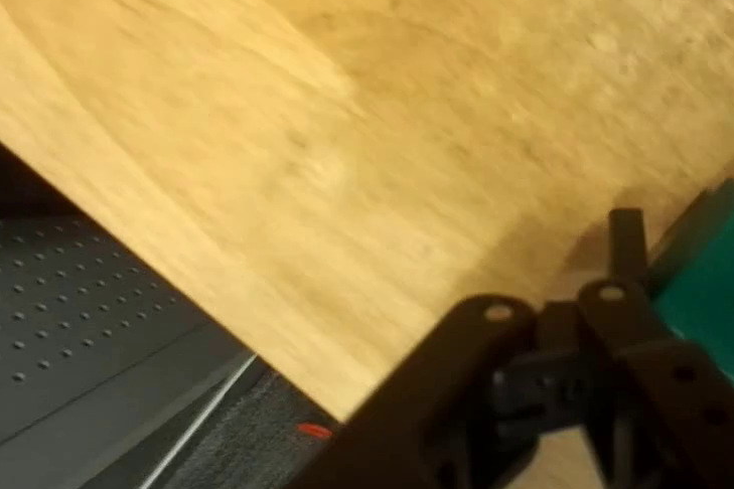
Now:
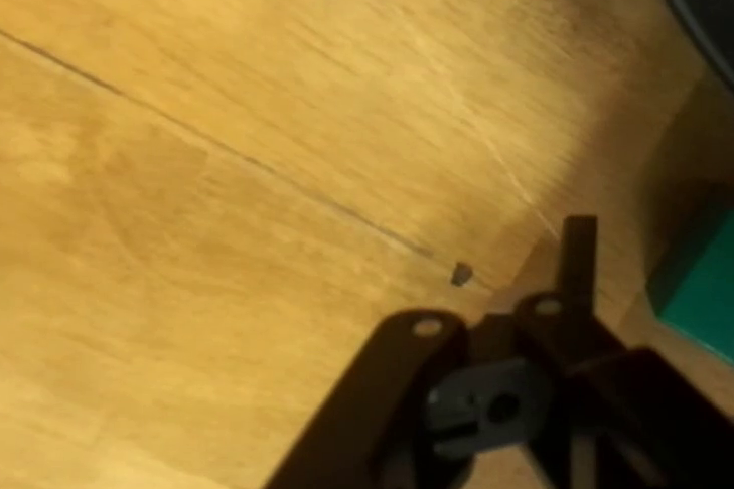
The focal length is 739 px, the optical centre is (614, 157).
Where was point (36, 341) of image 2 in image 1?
out of view
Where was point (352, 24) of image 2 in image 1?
out of view
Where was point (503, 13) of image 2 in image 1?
out of view
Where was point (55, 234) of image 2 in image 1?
out of view
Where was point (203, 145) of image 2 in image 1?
out of view
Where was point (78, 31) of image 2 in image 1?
out of view
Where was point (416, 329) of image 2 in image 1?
on the gripper
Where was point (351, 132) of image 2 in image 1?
out of view
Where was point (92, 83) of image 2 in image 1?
out of view
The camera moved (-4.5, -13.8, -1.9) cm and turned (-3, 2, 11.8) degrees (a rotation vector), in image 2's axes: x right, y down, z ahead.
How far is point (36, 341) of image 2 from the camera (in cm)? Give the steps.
Match in image 1: out of view, so can't triangulate
Depth by eye: about 18.0 cm
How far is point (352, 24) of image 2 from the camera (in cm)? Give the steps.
Match in image 1: out of view, so can't triangulate
Depth by eye: about 17.2 cm
